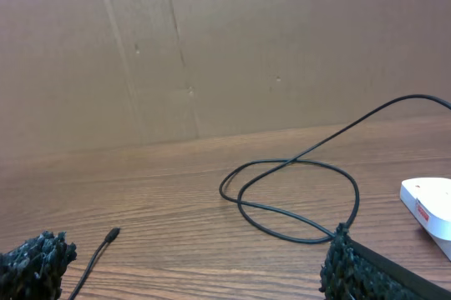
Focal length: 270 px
Give the distance from the end effector fingertips to the socket @ (438, 200). Use cm. A rough figure will do.

30 centimeters

